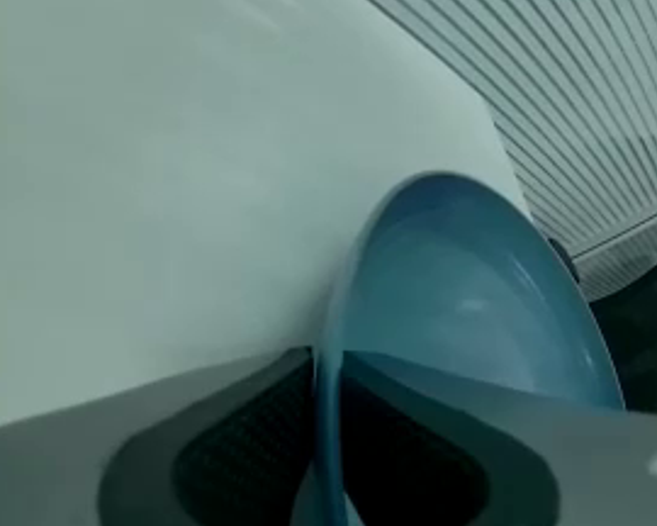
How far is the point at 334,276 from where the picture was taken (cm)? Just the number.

15.8

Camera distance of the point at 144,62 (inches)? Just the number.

5.1

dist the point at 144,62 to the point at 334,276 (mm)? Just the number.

123

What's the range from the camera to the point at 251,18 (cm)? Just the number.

18.6

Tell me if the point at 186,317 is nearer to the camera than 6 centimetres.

Nope

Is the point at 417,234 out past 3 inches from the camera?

Yep

